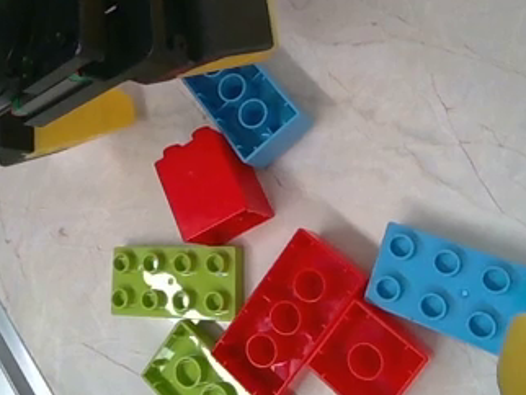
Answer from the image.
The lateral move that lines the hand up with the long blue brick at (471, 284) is 4 in right.
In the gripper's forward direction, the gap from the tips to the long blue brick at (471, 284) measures 4 in.
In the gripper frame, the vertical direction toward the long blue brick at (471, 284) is down.
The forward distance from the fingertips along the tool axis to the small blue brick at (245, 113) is 7 in.
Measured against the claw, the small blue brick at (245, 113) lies right.
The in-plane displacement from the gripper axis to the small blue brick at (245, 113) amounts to 1 in right and 2 in down.
